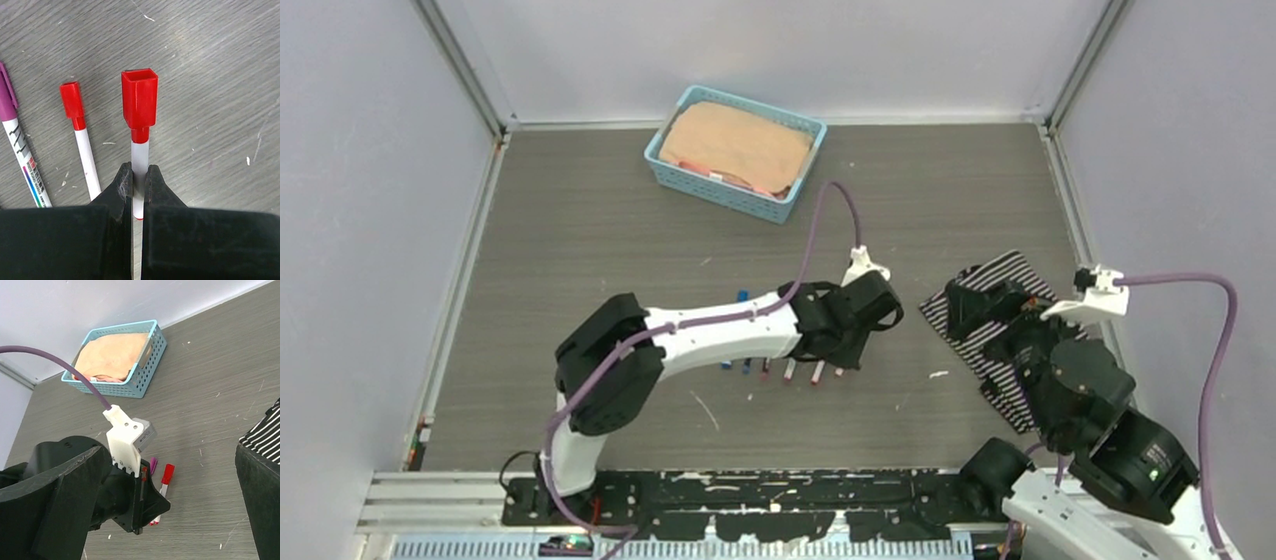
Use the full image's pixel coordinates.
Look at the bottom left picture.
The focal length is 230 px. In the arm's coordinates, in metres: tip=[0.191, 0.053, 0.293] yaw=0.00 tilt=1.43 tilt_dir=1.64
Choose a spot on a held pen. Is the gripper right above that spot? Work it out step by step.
Held pen: pixel (167, 475)
Spot straight below the gripper: (248, 515)
Gap right in the picture ≈ -0.142 m
Gap up in the picture ≈ 0.085 m
Picture right, in the arm's axes = (cos(yaw), sin(yaw)) = (cos(0.00), sin(0.00)) = (1.000, 0.000)
Picture up, in the arm's axes = (-sin(yaw), cos(yaw)) = (0.000, 1.000)
Move = gap right × picture right + gap up × picture up = -0.142 × (1.000, 0.000) + 0.085 × (0.000, 1.000) = (-0.142, 0.085) m
Goal = tip + move = (0.191, 0.053) + (-0.142, 0.085) = (0.049, 0.138) m
Length of the move = √((-0.142)² + 0.085²) = 0.165 m
Lined up (within 0.02 m)? 0.165 ≥ 0.02, so no
